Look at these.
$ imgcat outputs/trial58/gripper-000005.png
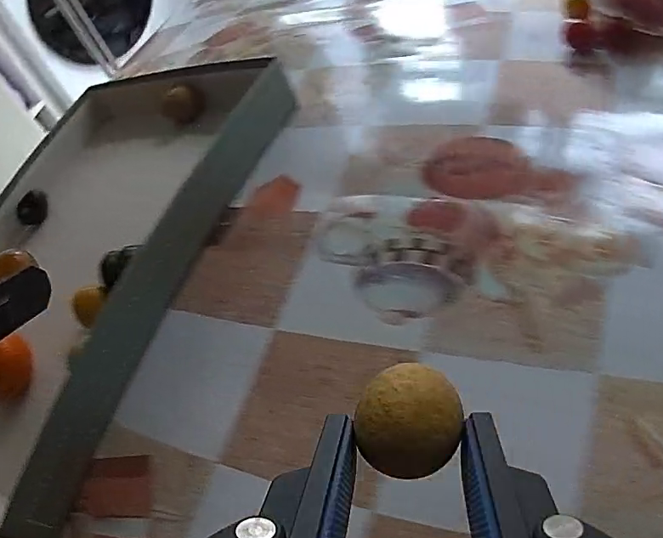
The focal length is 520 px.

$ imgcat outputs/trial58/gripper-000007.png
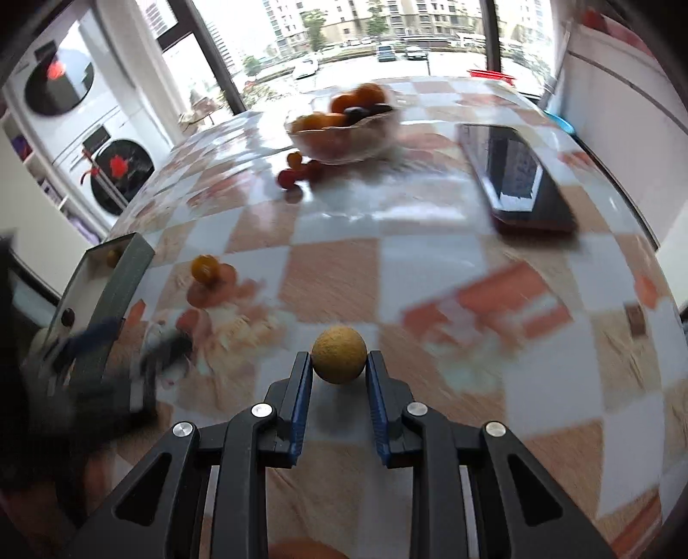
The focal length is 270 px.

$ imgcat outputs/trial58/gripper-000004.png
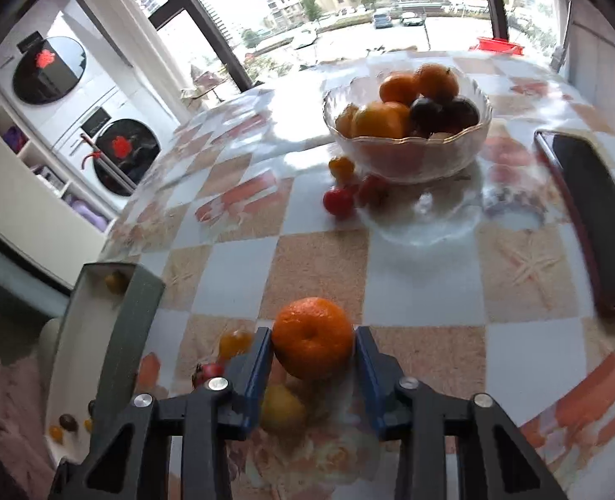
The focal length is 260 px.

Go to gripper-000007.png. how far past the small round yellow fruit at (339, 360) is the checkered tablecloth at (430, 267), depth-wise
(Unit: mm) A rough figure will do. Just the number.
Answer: 43
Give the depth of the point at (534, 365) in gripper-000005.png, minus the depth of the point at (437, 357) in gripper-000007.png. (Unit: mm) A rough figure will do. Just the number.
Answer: 48
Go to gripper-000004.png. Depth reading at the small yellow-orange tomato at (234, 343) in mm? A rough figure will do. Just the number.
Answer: 128
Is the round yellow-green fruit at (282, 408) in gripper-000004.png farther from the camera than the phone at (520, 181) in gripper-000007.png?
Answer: No.
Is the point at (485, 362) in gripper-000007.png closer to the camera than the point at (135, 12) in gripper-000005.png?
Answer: Yes.
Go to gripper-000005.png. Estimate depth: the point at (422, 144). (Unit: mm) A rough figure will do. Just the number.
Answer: 256
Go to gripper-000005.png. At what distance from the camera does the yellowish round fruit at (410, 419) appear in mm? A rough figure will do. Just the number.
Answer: 105
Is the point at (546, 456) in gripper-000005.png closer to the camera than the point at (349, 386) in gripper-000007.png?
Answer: No.
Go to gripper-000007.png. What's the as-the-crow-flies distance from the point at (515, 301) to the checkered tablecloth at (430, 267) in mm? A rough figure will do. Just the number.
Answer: 55
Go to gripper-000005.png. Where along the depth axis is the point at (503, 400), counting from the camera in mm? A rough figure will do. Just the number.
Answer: 167
